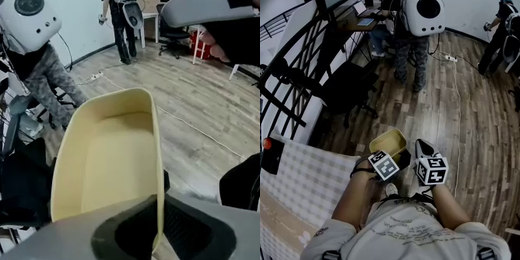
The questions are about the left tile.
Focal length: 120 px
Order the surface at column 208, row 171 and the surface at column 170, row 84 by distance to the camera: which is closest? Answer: The surface at column 208, row 171 is closer to the camera.
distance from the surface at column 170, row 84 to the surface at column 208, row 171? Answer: They're about 1.29 m apart.
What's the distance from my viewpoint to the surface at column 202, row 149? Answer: Around 0.96 m.
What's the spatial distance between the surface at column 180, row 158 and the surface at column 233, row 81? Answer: Approximately 1.72 m.
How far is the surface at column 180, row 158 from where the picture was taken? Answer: About 0.97 m from the camera.
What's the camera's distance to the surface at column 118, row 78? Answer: Close to 1.93 m.
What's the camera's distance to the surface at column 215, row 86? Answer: It's 1.41 m away.
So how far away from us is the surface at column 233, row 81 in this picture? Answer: About 1.43 m.
